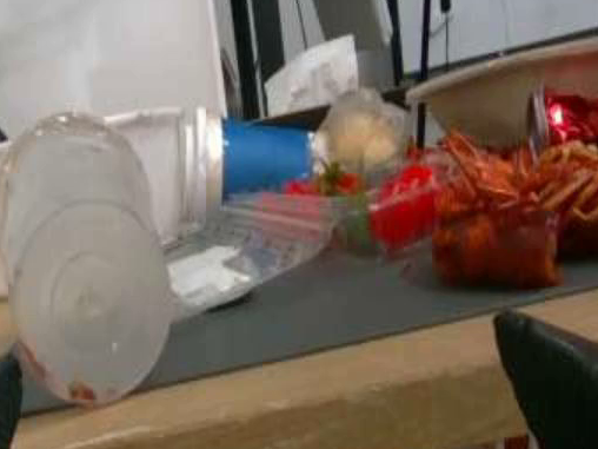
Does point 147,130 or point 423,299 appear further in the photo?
point 147,130

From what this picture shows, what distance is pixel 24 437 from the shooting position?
0.187m

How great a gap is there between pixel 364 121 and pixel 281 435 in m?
0.379

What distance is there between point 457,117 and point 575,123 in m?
0.112

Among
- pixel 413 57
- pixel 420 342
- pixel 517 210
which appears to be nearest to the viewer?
pixel 420 342

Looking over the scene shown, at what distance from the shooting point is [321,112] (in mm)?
729

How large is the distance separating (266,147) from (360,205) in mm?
207

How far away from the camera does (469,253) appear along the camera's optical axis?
0.249m

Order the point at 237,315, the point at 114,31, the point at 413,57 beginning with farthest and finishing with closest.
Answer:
the point at 413,57 → the point at 114,31 → the point at 237,315

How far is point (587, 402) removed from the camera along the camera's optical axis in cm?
9.9

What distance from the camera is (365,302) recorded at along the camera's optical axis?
264 mm

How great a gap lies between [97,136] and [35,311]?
0.110 m

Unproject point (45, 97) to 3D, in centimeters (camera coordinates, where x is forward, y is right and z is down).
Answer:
(78.3, -35.6, -13.6)

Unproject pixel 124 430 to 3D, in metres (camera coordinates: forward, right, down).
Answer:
(0.180, -0.057, 0.051)

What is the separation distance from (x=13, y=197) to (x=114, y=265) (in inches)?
3.07

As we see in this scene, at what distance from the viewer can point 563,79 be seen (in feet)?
1.520

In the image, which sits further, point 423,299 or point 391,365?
point 423,299

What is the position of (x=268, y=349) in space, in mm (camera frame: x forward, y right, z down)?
(226, -12, 38)

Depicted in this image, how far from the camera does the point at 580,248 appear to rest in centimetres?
25.8

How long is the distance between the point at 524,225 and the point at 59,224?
175 mm

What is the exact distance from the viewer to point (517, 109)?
48.9 centimetres

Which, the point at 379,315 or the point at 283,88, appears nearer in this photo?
the point at 379,315

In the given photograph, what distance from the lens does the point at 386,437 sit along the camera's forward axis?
0.613 ft
